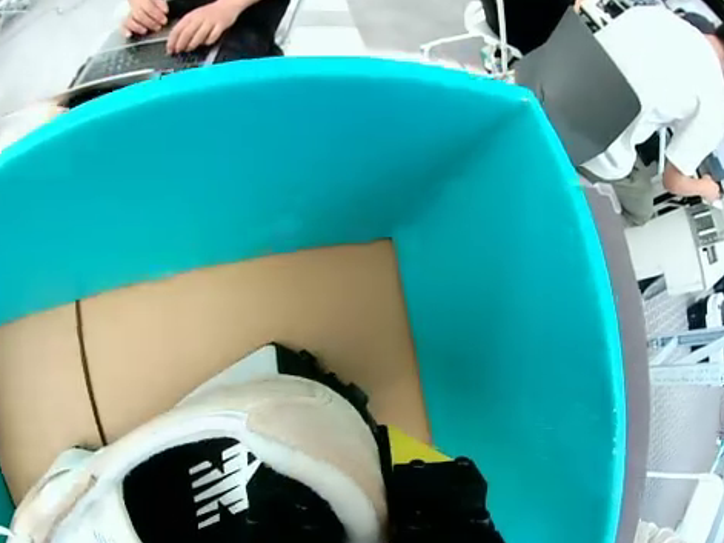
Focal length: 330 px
1. Using depth, how far is pixel (538, 257) from pixel (219, 208)?
11.5 centimetres
2. At what distance from the camera does pixel (194, 383) appear?
15.7 centimetres
3. Compute the depth difference, pixel (219, 208) minus pixel (538, 257).
2.3 centimetres
4. Could you check which is nearer to the camera, pixel (607, 453) or pixel (160, 229)?
Pixel (607, 453)
